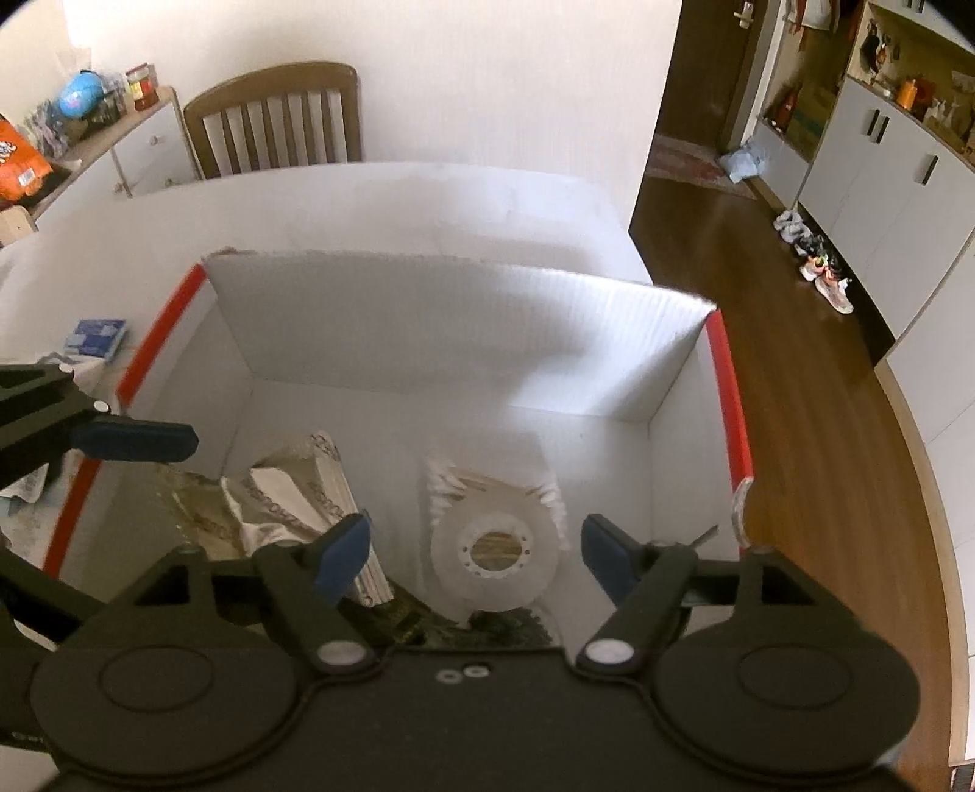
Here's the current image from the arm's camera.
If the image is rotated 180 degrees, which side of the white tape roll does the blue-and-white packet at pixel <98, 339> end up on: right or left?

Right

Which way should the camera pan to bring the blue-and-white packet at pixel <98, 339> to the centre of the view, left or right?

Left

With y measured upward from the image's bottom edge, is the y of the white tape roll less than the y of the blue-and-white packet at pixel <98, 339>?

Yes

